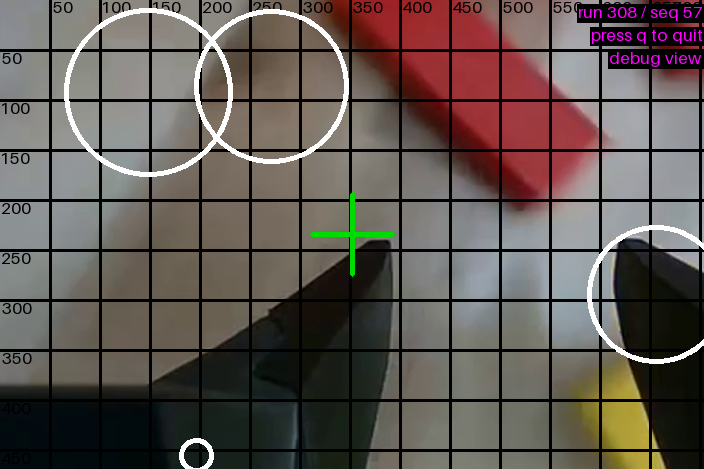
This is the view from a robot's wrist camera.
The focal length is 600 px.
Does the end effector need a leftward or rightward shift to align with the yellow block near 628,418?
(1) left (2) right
2
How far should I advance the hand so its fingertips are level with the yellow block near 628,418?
0.5 cm
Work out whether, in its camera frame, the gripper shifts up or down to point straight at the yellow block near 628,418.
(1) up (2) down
2
